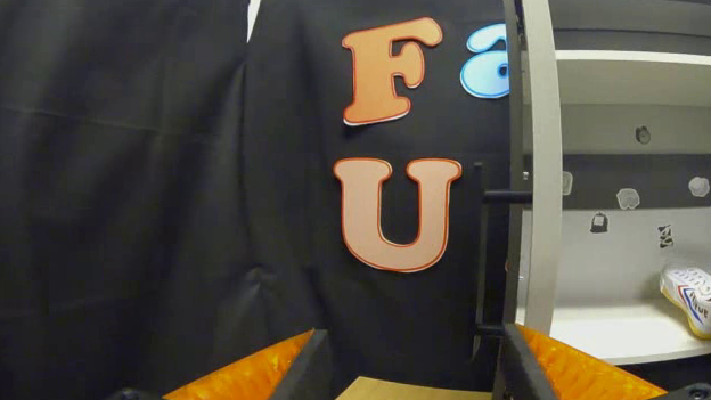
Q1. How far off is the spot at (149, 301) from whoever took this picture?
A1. 73.4 centimeters.

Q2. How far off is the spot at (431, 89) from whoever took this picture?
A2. 84.5 centimeters.

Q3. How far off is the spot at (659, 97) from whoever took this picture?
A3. 47.8 centimeters.

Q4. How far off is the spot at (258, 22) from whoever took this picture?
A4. 103.7 centimeters.

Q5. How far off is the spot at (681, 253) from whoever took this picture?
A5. 52.1 centimeters.

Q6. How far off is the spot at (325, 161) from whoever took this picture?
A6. 97.3 centimeters.

